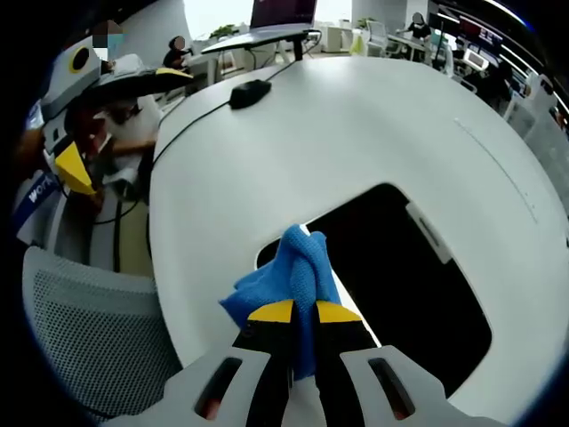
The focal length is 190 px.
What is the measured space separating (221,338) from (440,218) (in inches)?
9.37

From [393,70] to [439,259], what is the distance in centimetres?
60.6

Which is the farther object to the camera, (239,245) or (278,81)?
(278,81)

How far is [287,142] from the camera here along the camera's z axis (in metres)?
0.223

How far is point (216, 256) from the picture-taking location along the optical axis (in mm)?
157

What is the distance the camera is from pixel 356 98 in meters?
0.280

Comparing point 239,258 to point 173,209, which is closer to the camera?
point 239,258

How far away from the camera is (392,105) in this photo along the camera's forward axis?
269 mm

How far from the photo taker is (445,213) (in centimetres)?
15.9

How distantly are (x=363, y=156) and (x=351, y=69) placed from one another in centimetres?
38.3

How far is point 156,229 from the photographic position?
178 mm

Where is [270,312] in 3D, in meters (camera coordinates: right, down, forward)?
(-0.013, 0.050, 0.089)

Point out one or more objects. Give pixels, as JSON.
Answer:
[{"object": "blue strap", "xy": [36, 200]}]

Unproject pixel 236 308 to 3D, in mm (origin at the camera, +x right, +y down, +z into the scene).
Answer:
(-42, 65, 119)

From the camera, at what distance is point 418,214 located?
0.515 ft

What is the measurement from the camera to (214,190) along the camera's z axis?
195mm

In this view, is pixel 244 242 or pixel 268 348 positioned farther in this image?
pixel 244 242

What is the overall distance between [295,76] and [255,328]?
47.5cm
